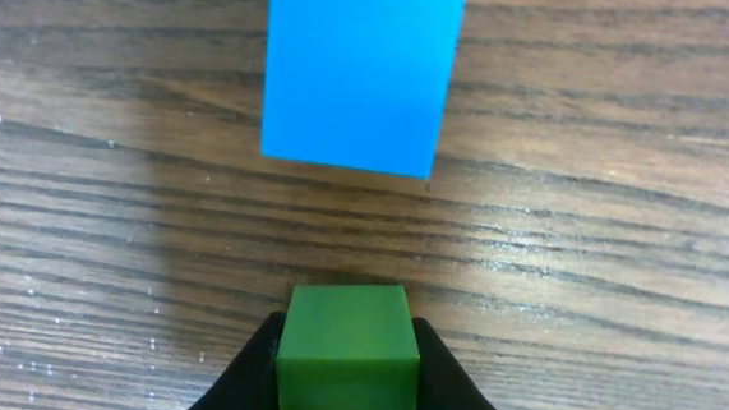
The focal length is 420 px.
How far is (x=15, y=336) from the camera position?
0.342 feet

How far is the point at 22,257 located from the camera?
98 millimetres

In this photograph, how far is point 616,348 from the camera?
104 mm

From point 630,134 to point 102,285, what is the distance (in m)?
0.125

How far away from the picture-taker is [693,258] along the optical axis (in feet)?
0.319

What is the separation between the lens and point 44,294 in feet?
0.330

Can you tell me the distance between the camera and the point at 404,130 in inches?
2.51

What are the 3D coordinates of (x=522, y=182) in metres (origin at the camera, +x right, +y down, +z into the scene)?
(0.034, -0.005, 0.092)

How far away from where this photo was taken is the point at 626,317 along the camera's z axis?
0.102 m

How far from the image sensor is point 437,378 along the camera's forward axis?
0.229 feet

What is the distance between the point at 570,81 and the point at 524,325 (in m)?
0.057

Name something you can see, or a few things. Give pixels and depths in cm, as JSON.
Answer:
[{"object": "small green cube", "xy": [346, 335], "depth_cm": 8.1}, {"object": "blue cube", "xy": [361, 72], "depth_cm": 6.2}]

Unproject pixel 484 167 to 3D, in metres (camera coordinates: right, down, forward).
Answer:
(0.026, -0.008, 0.091)

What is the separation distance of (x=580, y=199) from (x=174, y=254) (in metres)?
0.093

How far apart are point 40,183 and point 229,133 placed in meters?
0.047
